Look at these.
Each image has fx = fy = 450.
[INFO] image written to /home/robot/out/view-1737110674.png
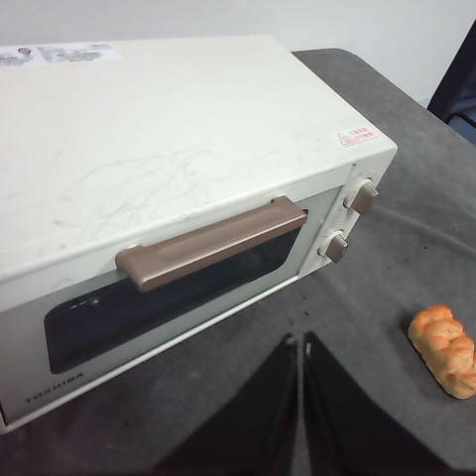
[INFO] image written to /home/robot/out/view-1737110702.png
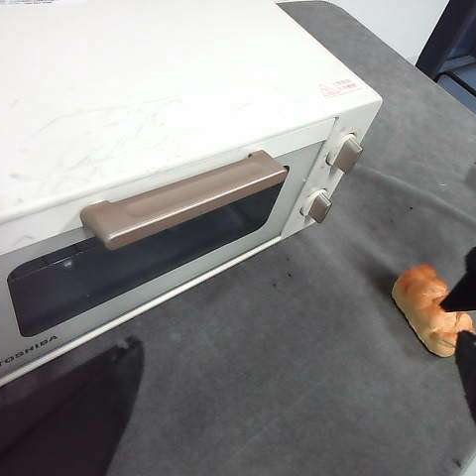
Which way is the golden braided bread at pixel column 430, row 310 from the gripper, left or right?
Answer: right
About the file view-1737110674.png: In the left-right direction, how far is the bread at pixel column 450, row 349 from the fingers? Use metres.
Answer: right: 0.164
